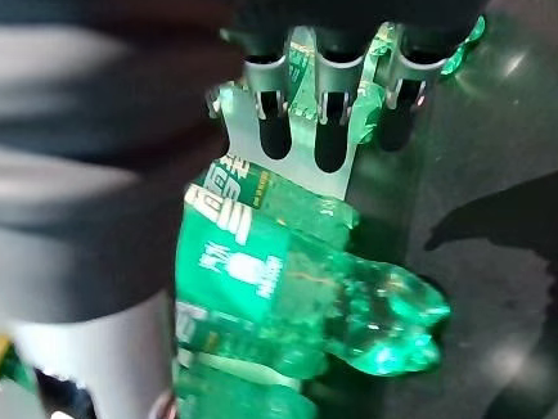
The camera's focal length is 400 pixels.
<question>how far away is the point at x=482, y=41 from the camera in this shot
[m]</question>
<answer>Around 0.290 m</answer>
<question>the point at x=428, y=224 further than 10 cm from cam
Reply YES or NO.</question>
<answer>YES</answer>
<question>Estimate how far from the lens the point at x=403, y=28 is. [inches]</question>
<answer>Around 4.8 in</answer>
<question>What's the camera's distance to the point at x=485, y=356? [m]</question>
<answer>Around 0.180 m</answer>
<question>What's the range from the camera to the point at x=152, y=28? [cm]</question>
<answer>Around 4.8 cm</answer>
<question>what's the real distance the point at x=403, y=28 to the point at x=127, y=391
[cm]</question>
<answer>Around 11.6 cm</answer>
